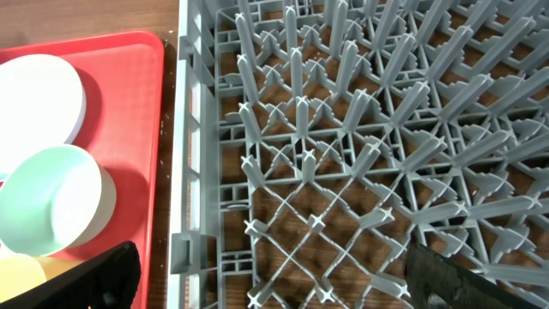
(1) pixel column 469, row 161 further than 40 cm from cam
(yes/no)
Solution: no
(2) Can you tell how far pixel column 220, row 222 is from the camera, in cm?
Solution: 29.9 cm
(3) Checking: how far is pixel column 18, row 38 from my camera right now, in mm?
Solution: 442 mm
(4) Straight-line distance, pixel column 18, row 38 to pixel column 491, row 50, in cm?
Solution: 66.0 cm
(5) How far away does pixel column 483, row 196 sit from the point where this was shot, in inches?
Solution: 11.0 in
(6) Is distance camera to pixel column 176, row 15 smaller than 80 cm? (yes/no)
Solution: yes
